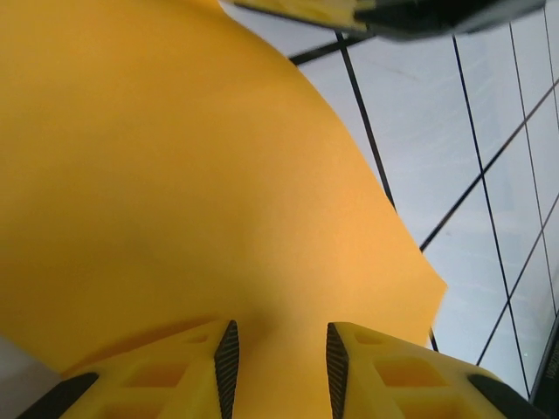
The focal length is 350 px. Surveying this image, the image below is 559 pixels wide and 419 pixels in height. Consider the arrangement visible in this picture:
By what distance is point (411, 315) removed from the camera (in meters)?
0.160

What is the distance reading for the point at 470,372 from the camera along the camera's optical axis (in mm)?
63

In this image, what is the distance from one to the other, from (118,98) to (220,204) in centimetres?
3.6

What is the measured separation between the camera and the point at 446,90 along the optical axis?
0.186 meters

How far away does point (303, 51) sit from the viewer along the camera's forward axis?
0.117 m

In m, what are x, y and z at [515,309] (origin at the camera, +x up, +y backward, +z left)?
(-0.074, -0.258, -0.179)

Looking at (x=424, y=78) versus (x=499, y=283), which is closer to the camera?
(x=424, y=78)

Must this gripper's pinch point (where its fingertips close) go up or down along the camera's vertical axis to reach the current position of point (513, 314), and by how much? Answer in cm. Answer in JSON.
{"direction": "down", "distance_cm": 4.2}

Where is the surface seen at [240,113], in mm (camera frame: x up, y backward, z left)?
(29, -101, 11)

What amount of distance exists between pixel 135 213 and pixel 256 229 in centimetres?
3.5

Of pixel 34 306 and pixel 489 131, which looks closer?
pixel 34 306

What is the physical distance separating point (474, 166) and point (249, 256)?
171mm

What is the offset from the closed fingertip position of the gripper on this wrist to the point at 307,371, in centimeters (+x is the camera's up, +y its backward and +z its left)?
(-2.0, -2.3, -0.8)

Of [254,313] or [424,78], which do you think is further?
[424,78]

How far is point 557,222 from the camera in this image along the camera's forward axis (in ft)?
1.112

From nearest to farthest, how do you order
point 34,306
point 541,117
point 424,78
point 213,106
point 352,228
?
1. point 34,306
2. point 213,106
3. point 352,228
4. point 424,78
5. point 541,117

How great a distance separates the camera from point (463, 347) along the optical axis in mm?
198

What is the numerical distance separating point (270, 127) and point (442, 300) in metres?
0.137

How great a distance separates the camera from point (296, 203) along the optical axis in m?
0.114

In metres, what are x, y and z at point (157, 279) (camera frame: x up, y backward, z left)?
(-0.017, -0.085, 0.030)

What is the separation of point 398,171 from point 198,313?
10.8cm

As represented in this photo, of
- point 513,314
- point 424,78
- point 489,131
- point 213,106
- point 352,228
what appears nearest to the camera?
point 213,106

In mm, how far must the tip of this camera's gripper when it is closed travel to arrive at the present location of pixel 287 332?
18

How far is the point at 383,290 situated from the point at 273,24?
0.357 ft

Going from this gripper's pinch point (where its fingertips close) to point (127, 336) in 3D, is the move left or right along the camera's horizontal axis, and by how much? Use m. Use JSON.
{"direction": "left", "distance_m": 0.037}

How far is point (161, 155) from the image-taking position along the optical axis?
0.086m

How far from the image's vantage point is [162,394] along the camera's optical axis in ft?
0.190
